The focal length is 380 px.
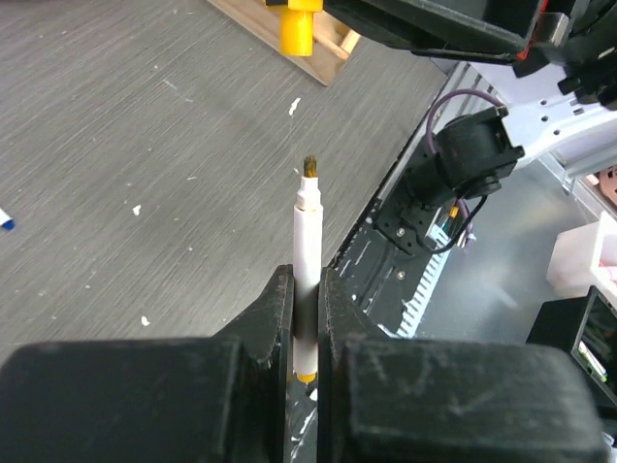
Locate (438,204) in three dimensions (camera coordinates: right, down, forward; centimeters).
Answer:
(17.1, -3.6, 49.9)

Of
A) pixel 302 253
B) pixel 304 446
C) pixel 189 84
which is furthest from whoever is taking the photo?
pixel 189 84

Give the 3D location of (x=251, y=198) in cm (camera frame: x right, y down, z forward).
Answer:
(-6.3, -3.7, 42.3)

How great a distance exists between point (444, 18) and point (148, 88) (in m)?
0.381

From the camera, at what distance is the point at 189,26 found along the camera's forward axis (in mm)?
455

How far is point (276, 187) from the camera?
1.445 feet

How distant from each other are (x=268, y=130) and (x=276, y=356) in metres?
0.412

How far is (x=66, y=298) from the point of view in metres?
0.321

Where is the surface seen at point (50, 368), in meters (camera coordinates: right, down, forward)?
(-0.022, 0.012, 0.032)

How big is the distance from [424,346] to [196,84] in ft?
1.513

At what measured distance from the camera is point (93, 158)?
1.195ft

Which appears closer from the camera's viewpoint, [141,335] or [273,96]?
[141,335]

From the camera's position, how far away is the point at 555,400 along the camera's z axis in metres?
0.031

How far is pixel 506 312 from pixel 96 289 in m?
0.515

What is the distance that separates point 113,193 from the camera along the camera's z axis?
36.3 centimetres

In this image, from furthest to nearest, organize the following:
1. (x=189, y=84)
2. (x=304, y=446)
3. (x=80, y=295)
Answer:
(x=189, y=84), (x=304, y=446), (x=80, y=295)

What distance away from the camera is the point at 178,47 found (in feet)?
1.444

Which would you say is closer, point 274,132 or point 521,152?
point 521,152

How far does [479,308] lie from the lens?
0.516 metres

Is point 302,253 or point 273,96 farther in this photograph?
point 273,96

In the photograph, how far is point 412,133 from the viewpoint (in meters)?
0.566

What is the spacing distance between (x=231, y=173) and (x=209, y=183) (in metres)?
0.029

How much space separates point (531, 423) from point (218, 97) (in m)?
0.464
